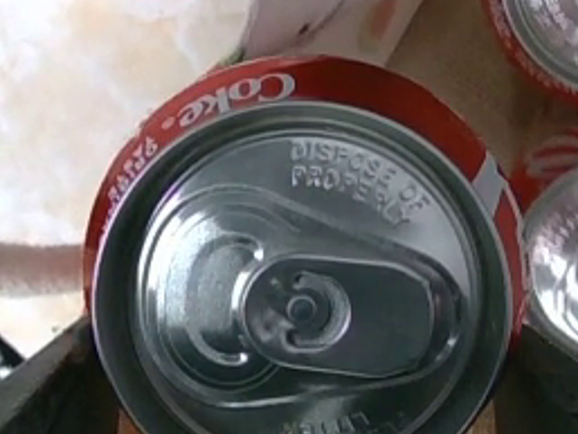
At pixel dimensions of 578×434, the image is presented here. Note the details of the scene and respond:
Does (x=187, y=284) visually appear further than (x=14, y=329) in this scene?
No

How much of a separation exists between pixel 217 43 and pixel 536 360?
230 millimetres

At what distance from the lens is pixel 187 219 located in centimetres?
11.8

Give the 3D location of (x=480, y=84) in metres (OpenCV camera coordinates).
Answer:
(0.066, -0.045, 0.298)

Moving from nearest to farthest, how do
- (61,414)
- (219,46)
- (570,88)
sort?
(61,414) → (570,88) → (219,46)

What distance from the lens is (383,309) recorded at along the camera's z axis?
0.381 feet

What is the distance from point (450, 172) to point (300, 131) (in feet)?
0.07

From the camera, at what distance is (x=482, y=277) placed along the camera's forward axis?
0.12m

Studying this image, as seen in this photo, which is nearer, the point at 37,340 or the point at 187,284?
the point at 187,284

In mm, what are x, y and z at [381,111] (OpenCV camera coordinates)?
(12, -14, 114)

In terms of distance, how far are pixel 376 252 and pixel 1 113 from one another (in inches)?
11.07

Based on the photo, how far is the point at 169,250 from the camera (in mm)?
118

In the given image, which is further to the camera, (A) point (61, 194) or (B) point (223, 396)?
(A) point (61, 194)

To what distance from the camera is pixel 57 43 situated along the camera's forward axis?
346 mm

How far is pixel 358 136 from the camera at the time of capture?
4.51 inches

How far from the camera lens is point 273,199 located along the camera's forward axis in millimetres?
116

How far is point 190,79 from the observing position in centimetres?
33.5

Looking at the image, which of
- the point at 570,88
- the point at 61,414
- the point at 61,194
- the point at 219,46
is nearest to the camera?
the point at 61,414

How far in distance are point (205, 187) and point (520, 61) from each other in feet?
0.34

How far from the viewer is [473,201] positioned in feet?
0.38

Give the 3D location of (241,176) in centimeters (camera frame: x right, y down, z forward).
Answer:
(-0.6, -0.5, 11.6)

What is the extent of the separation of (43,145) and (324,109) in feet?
0.88
